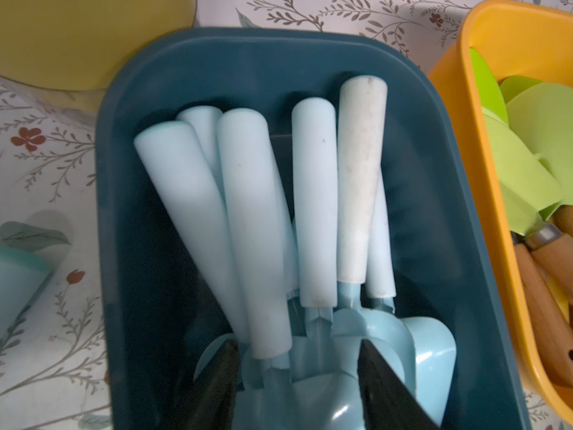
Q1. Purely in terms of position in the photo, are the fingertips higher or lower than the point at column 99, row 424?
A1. higher

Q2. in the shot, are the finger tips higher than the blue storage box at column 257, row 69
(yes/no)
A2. no

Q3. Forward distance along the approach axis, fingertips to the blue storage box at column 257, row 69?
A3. approximately 3.2 in

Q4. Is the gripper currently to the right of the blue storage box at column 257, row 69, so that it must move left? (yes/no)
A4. yes

